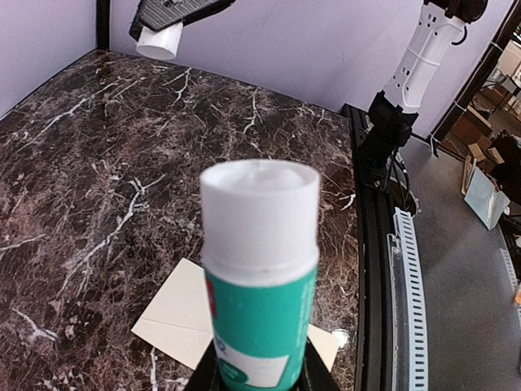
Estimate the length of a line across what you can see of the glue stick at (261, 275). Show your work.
True span ≈ 2.0 cm
Edge pixels: (206, 275), (316, 275)
Span in the image = 316 − 206 = 110 px
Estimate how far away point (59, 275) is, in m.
0.266
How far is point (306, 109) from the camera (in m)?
0.623
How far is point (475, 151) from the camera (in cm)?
255.9
